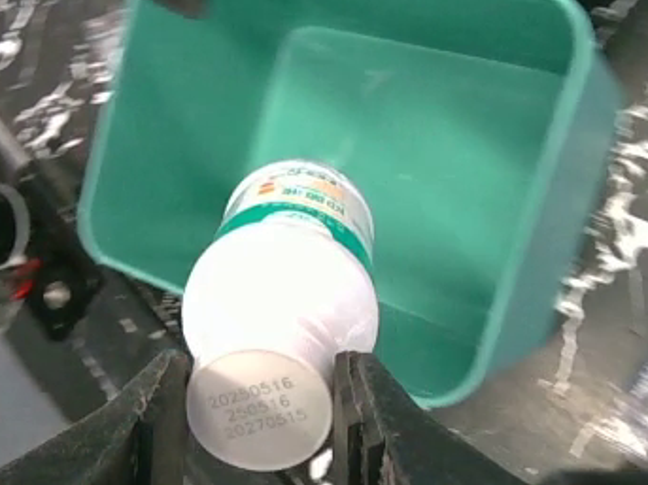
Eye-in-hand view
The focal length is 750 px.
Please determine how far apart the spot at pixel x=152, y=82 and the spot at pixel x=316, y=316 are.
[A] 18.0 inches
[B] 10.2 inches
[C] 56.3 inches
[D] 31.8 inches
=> [B] 10.2 inches
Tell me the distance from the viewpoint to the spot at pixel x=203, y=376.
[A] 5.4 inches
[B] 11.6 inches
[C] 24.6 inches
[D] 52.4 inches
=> [A] 5.4 inches
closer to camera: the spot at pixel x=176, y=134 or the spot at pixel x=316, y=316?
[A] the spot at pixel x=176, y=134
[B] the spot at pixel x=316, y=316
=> [B] the spot at pixel x=316, y=316
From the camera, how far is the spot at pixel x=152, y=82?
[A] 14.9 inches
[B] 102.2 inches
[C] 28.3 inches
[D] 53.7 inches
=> [A] 14.9 inches
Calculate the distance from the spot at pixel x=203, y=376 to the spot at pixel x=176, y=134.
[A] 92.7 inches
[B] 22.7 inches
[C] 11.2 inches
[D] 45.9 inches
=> [C] 11.2 inches
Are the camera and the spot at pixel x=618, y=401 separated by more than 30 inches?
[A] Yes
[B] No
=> [B] No
